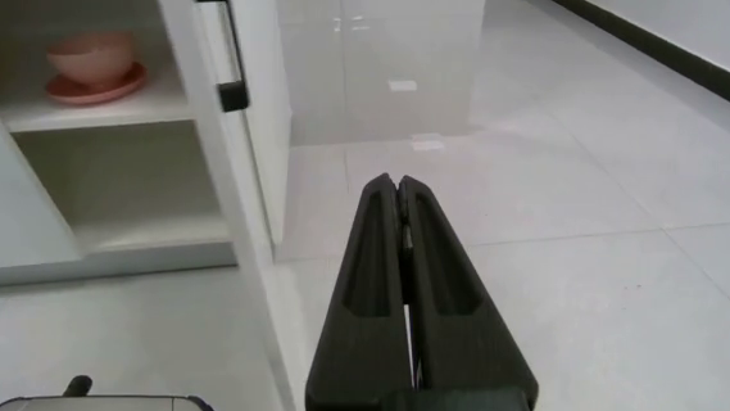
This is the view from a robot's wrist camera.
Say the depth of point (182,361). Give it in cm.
79.6 cm

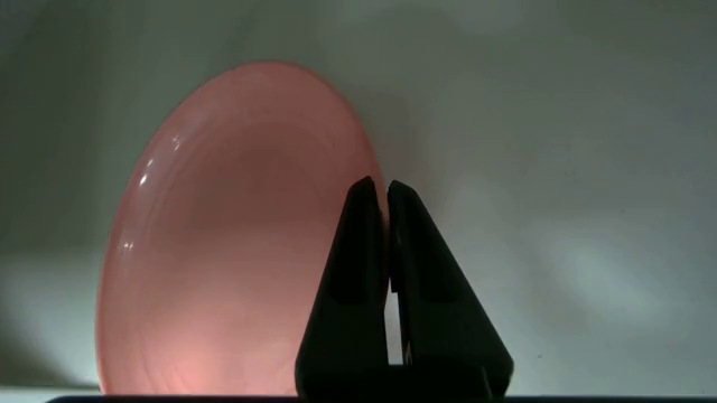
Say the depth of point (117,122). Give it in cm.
29.8 cm

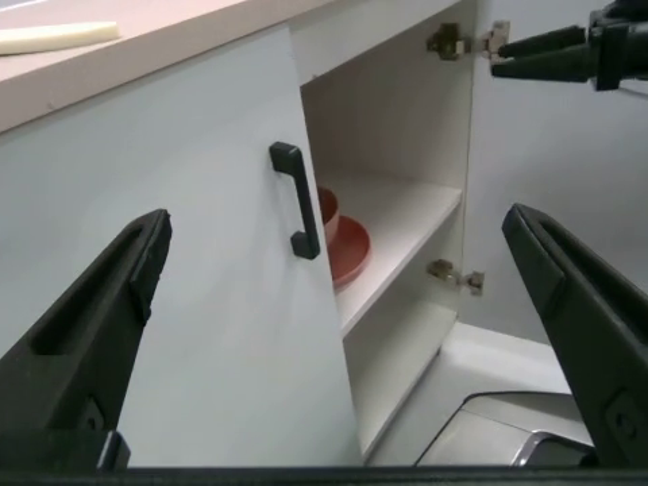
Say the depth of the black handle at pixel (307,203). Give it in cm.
33.9 cm

